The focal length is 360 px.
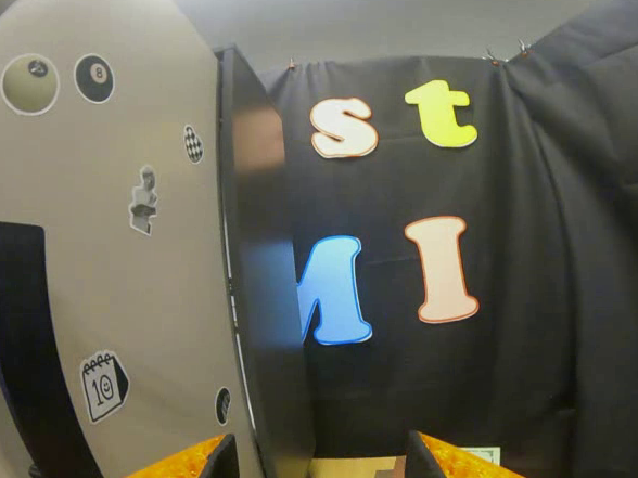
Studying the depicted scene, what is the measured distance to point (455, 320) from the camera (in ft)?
2.43

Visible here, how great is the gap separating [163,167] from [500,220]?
2.503 feet

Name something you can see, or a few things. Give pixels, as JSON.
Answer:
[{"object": "handle", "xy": [27, 352]}]

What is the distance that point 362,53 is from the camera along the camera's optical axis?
3.174ft

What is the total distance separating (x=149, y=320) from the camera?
0.21 m

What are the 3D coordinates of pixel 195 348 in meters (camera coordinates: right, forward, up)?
(-0.106, 0.267, -0.103)

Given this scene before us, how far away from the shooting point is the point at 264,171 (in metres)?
0.51

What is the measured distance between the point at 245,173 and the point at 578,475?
937mm

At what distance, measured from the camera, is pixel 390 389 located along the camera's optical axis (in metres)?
0.73

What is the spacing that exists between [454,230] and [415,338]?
309mm

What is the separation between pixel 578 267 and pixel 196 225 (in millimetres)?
715

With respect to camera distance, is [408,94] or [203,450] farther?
[408,94]

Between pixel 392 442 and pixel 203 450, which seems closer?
pixel 203 450

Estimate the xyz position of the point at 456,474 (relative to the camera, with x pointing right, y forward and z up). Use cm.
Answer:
(4.8, 8.5, -8.9)

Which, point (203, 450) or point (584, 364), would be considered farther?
point (584, 364)

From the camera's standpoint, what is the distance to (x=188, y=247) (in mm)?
287

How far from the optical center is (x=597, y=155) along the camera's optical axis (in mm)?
548

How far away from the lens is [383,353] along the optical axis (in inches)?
29.68
